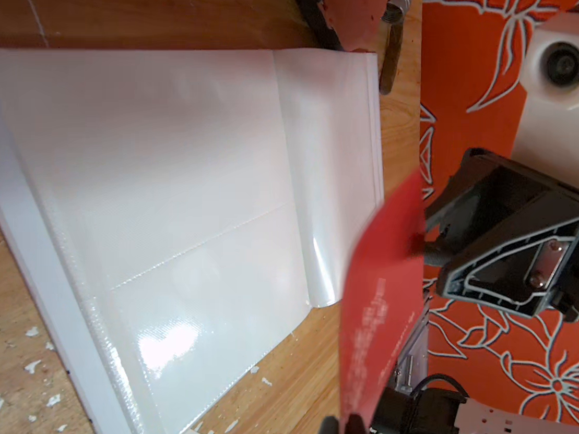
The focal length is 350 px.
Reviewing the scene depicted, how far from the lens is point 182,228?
245 mm

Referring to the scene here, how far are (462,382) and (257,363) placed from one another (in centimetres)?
66.6

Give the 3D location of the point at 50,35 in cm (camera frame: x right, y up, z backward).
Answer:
(-11.2, 8.1, -19.2)

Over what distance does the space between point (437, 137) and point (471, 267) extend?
1.885 feet

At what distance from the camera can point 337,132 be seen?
37.7 centimetres

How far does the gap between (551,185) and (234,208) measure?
20.9cm

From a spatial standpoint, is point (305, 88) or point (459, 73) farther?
point (459, 73)

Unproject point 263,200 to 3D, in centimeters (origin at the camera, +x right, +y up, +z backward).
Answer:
(-1.9, 1.3, -29.9)

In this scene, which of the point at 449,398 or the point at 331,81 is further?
the point at 449,398

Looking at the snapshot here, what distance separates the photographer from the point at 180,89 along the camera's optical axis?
0.779ft

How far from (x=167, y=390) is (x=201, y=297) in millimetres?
62

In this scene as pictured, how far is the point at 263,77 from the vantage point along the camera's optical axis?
289 millimetres

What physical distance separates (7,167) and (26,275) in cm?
4.8

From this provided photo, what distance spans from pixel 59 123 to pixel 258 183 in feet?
0.446

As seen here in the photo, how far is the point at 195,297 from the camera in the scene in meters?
0.257

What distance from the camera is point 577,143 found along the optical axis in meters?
0.162

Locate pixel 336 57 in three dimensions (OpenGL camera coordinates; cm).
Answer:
(4.8, 14.4, -34.3)

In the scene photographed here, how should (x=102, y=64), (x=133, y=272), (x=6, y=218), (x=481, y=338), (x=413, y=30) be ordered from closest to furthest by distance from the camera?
(x=6, y=218) → (x=102, y=64) → (x=133, y=272) → (x=413, y=30) → (x=481, y=338)

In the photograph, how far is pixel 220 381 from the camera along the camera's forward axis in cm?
28.3

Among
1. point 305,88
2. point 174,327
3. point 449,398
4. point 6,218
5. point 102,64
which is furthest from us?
point 449,398

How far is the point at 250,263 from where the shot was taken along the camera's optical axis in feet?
0.963

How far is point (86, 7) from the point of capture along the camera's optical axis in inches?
7.98

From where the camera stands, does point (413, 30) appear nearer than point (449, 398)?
No
